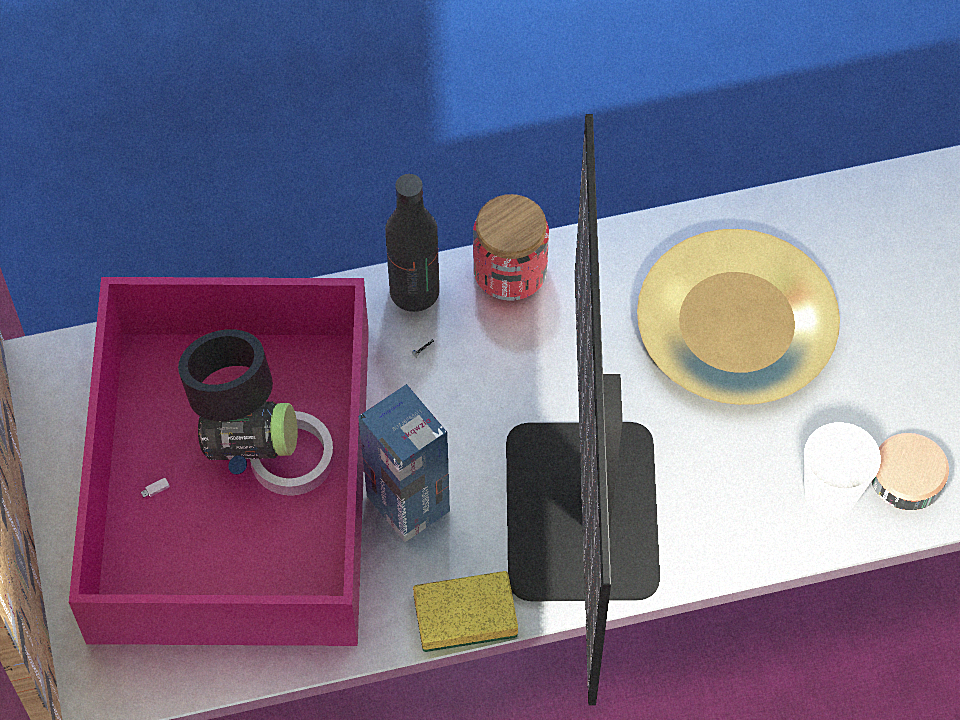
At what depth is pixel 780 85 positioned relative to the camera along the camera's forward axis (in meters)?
3.163

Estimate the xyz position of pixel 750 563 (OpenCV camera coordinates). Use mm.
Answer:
(304, 229, 2558)

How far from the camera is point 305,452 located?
2622mm

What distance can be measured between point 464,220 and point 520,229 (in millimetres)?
641

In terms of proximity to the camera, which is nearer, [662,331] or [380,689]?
[662,331]

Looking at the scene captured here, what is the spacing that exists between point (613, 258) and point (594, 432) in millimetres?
573

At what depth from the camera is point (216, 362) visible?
2593mm

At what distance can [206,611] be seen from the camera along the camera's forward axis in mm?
2427

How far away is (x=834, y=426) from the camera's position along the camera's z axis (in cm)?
253.6

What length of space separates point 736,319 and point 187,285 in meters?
0.648

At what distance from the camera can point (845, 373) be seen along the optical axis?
2.674m

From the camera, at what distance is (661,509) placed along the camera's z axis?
8.498 ft

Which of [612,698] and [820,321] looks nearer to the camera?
[820,321]

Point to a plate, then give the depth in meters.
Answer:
(738,316), 2.706 meters

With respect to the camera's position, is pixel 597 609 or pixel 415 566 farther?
pixel 415 566

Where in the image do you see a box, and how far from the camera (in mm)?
[405,462], 2400 mm

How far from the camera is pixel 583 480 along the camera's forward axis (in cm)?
244.6

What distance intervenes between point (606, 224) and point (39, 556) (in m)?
0.784

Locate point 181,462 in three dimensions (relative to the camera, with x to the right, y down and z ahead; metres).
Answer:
(-0.343, 0.118, 2.616)
